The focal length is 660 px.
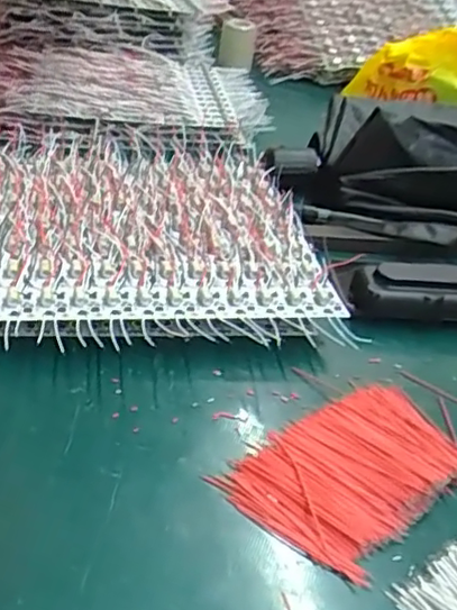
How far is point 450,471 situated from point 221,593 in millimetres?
165

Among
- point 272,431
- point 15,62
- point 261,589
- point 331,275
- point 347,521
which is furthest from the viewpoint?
point 15,62

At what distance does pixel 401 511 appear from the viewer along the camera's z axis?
370 mm

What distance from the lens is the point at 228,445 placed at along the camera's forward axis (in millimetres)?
398

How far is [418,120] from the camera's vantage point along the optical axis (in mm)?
632

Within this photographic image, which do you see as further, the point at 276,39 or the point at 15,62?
the point at 276,39

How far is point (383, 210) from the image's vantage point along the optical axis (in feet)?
2.085

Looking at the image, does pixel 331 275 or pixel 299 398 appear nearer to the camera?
pixel 299 398

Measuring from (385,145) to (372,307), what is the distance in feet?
0.606

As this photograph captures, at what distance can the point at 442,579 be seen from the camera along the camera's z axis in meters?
0.335

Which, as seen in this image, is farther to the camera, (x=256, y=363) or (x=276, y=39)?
(x=276, y=39)

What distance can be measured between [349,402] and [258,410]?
0.197 ft

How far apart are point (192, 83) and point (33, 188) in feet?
1.129

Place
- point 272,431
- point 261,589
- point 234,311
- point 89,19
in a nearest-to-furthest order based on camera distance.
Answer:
point 261,589, point 272,431, point 234,311, point 89,19

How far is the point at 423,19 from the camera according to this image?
952 mm

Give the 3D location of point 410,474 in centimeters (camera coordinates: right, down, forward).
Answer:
(10.6, 10.0, 38.6)

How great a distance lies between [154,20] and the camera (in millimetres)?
915

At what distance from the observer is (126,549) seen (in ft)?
1.079

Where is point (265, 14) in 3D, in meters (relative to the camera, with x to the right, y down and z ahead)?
(0.050, -0.410, 1.002)

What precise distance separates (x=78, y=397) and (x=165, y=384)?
0.199ft

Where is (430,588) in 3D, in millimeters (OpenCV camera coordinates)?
(104, 146, 333)

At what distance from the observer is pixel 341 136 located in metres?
0.678

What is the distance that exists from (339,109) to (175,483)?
0.446 meters
